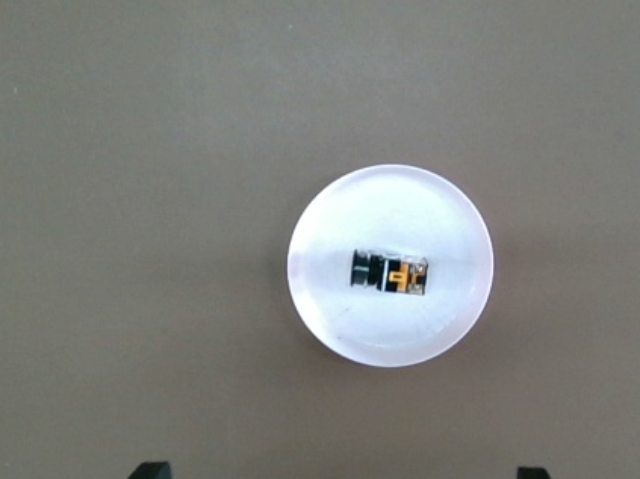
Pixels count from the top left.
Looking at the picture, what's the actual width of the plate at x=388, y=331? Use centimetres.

18.8

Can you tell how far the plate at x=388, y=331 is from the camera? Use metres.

0.553

